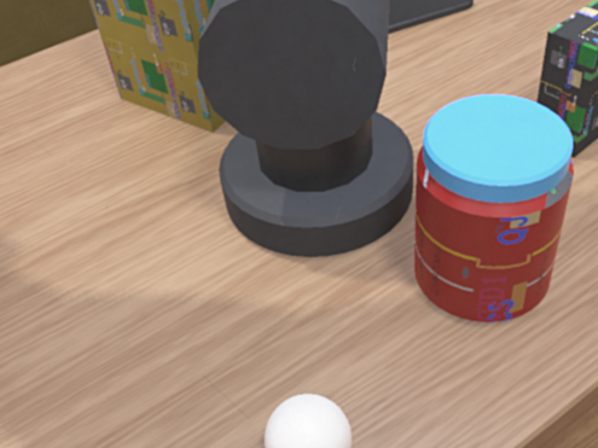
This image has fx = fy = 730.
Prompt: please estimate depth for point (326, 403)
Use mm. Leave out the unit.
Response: 352

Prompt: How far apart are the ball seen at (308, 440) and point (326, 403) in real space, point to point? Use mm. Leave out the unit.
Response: 22

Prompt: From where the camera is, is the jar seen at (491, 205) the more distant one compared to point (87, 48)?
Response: no

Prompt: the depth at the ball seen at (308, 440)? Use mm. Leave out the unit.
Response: 337

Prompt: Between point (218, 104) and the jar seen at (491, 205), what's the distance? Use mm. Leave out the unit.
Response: 158

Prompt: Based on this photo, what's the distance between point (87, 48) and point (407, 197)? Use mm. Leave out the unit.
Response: 377

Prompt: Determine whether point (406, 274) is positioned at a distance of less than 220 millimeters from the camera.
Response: no

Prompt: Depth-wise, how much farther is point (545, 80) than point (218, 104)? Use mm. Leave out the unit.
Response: 94

